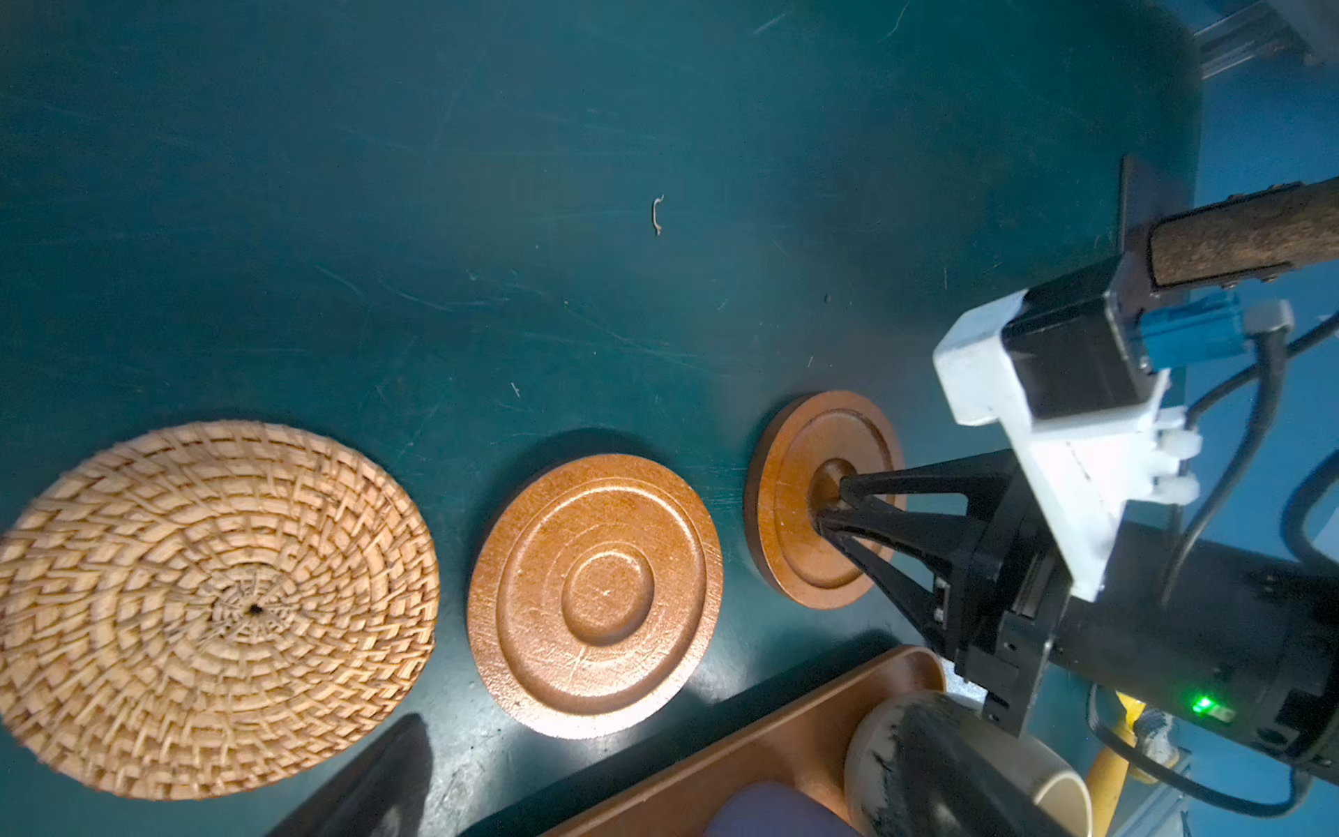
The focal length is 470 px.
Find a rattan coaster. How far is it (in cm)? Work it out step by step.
Pixel: (220, 568)
Edges: (219, 422), (219, 795)
Apparent span = 795 − 422 = 373 px
Actual span ≈ 10.5 cm
Depth = focal length × actual span ÷ apparent span = 470 × 10.5 ÷ 373 = 13.2 cm
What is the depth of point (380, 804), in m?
0.075
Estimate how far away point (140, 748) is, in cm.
13.2
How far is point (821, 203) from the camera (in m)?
0.238
